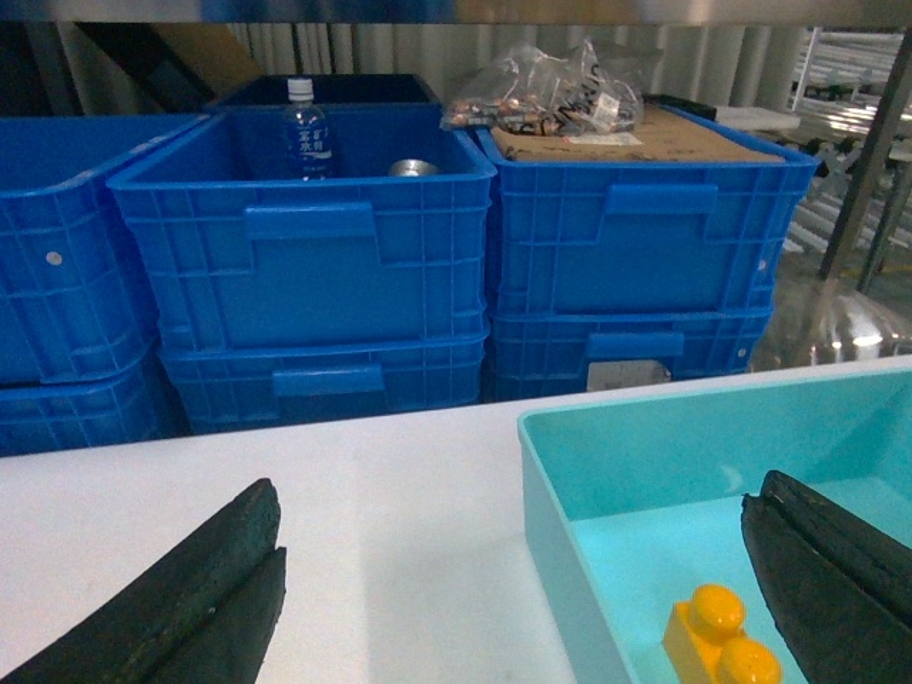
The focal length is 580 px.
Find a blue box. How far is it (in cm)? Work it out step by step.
Position in the image: (261, 257)
Opposite edges: (135, 234), (484, 218)
Span in pixels = √((484 - 135)² + (234 - 218)²) = 349 px
Real span ≈ 29.2 cm
Depth = focal length × real span / span in pixels = 580 × 29.2 / 349 = 48.5 cm
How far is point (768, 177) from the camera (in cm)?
55.5
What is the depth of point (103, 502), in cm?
44.5
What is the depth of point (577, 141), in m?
0.694
